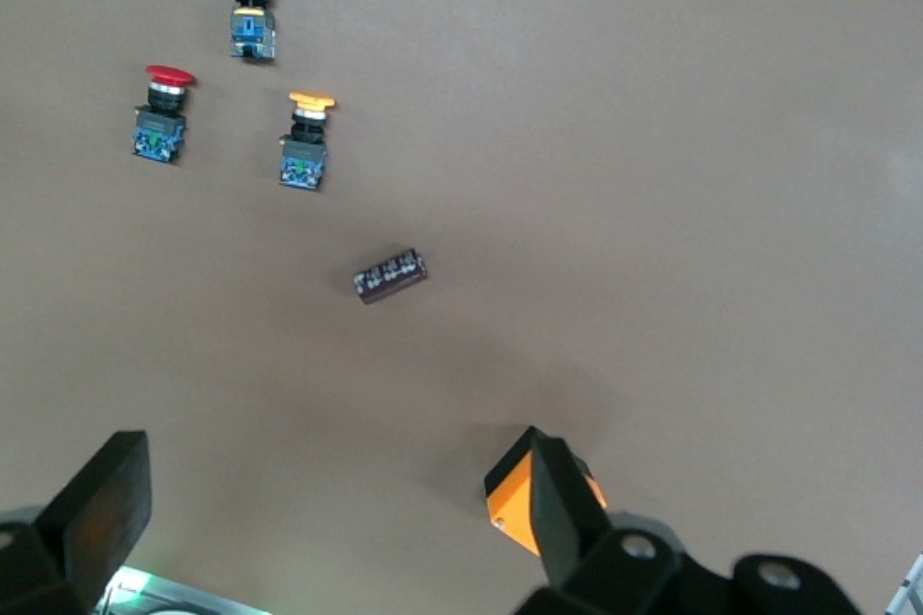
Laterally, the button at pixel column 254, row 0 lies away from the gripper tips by 9.5 cm left.
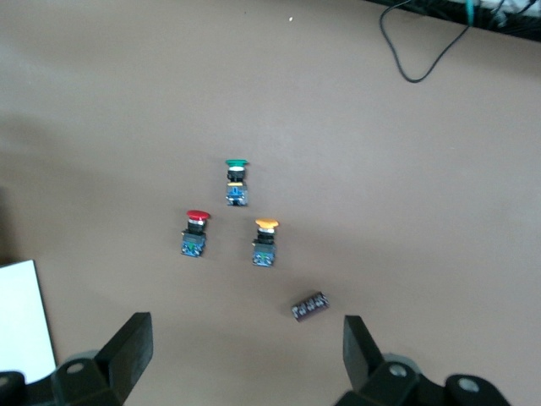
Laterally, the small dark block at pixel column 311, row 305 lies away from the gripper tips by 8.2 cm right.
